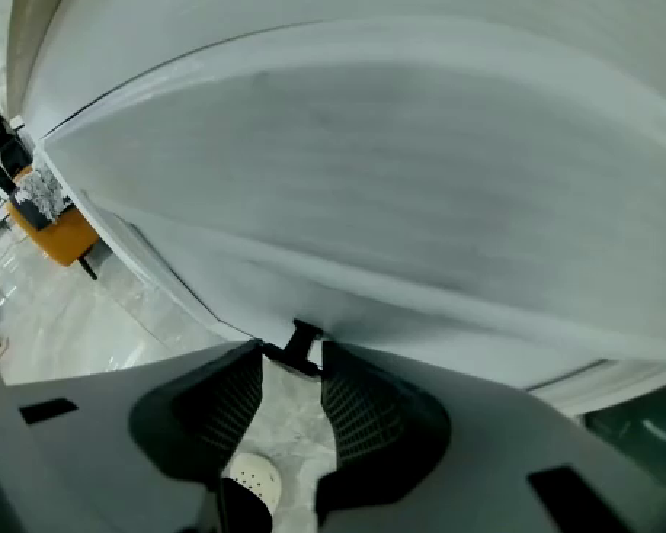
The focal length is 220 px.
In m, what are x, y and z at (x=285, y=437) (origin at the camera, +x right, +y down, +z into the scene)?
(-0.100, 0.426, 0.474)

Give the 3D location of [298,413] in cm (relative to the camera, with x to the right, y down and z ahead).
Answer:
(-7.3, 36.2, 49.6)

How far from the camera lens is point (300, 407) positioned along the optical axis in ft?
1.647

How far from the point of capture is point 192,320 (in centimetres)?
65.6

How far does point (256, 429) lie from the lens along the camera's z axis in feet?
1.559

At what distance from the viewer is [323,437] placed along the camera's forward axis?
465 millimetres

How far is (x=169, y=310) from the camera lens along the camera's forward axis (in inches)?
26.45

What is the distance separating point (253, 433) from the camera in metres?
0.468

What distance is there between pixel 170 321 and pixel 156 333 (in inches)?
2.82

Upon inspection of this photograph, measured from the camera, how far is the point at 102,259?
791 millimetres

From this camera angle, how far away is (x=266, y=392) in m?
0.521

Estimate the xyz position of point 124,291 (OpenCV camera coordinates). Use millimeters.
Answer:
(-885, 139, 705)

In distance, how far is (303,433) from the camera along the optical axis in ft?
1.556

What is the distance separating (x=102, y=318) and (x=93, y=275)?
0.980 ft
